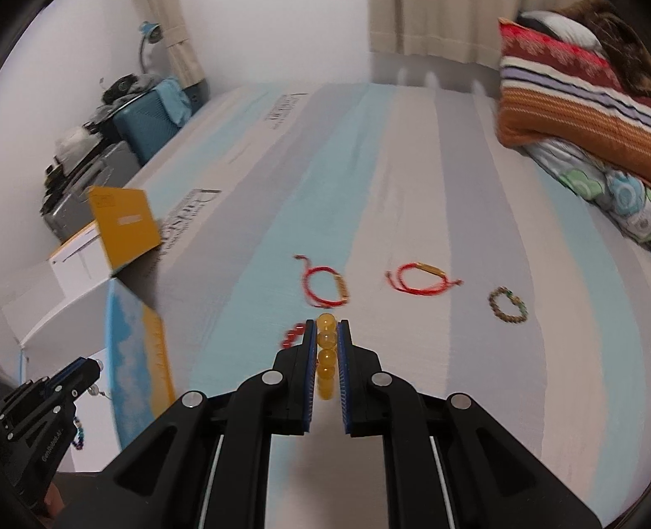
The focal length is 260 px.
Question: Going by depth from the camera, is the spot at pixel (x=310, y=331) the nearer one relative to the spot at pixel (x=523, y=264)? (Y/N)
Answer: Y

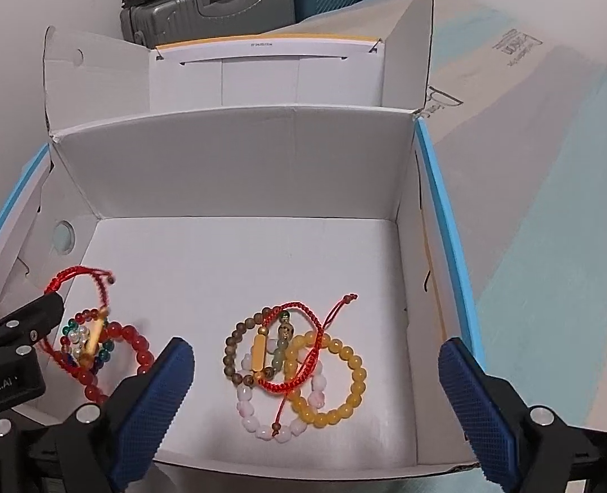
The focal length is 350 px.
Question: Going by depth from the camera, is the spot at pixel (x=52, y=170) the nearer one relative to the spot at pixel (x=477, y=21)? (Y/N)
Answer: Y

